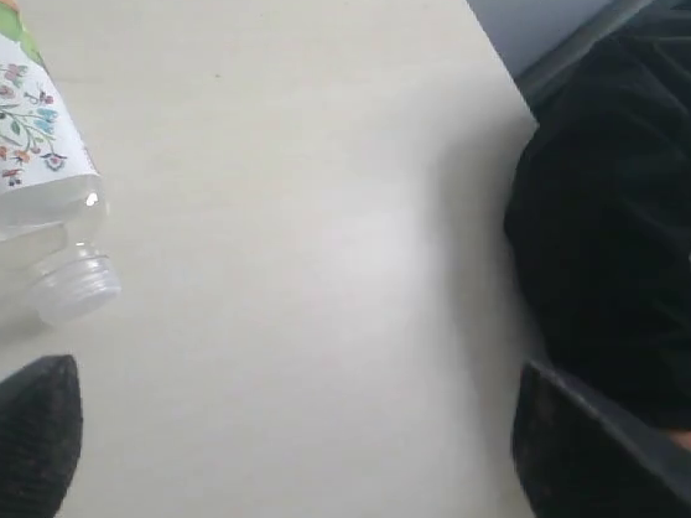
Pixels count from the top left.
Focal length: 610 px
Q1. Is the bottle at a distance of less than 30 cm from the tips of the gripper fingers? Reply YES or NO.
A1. YES

